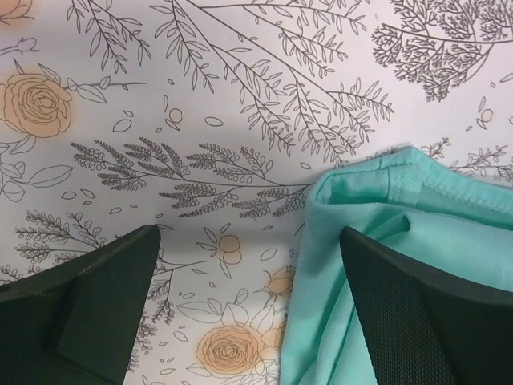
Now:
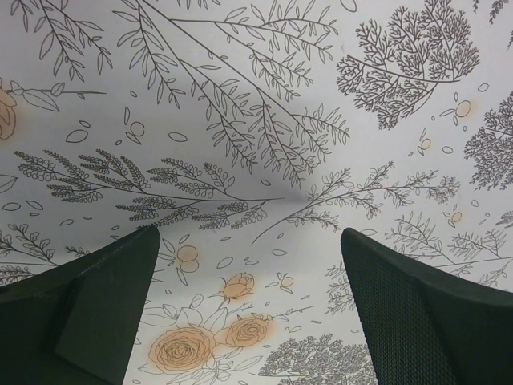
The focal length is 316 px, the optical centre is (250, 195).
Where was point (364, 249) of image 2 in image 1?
on the gripper
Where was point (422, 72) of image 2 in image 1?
[472, 34]
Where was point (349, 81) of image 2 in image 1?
[386, 51]
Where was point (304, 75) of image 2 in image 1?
[337, 49]
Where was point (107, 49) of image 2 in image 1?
[146, 41]
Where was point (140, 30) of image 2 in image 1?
[174, 20]
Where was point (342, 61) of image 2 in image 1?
[377, 30]
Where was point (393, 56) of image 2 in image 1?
[435, 19]
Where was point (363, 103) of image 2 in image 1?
[405, 74]
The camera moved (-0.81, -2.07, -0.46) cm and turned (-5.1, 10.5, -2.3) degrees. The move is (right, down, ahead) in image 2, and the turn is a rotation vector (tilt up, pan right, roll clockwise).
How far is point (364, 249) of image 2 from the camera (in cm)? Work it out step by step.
Same point in image 1: it moves with the camera, so can't triangulate
Estimated depth ~ 11.8 cm
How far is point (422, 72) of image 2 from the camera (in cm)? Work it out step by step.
Same point in image 1: (472, 34)
Lens distortion: small
Corrected for the turn = (472, 34) rotated by (5.1, -10.5, 2.3) degrees = (409, 24)
Disparity in y = 24 - 72 = -48 px
Pixels from centre = 24 - 195 = -171 px
Depth = (focal length * move down - pixels from centre * move ahead) / disparity = (316 * (-2.07) - (-171) * (-0.46)) / (-48) = (-654.12 - 78.66) / (-48) = -732.78 / (-48) = 15.3 cm
